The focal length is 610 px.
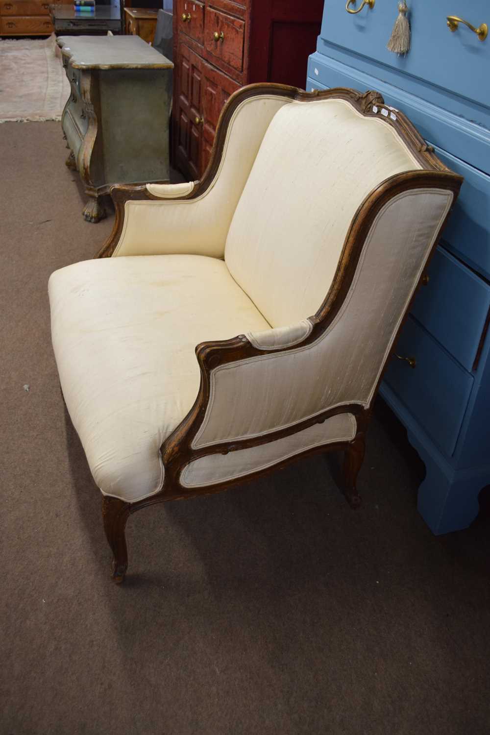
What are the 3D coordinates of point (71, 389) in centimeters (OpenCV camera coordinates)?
(-39, 5, 138)

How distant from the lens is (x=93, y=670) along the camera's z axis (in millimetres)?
1262

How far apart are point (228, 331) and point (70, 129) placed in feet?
8.49

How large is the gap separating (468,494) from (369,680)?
1.73 ft

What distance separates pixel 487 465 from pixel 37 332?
1622 mm

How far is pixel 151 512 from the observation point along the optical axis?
1615 millimetres

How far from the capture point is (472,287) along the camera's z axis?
1.34 m

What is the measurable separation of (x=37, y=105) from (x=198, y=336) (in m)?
4.36

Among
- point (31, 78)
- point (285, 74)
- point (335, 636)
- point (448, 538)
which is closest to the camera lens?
point (335, 636)

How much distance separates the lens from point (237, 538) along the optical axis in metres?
1.56

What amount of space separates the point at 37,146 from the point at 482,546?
3811 millimetres

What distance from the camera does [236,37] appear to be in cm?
245

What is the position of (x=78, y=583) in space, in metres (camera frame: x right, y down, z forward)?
(-0.39, 0.50, 1.43)

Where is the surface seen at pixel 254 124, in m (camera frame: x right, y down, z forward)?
(0.03, -0.68, 1.71)

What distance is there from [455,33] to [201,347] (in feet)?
2.70

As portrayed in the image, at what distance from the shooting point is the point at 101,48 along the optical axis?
3.27m

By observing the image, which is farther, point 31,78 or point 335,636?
point 31,78

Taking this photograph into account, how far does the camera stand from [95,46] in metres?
3.29

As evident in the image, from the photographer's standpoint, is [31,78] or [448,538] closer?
[448,538]

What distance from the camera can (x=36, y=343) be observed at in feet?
7.29

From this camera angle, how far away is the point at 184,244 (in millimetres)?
1839

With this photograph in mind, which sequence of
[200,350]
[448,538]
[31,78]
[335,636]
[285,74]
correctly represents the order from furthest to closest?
1. [31,78]
2. [285,74]
3. [448,538]
4. [335,636]
5. [200,350]

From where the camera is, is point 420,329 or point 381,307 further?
point 420,329
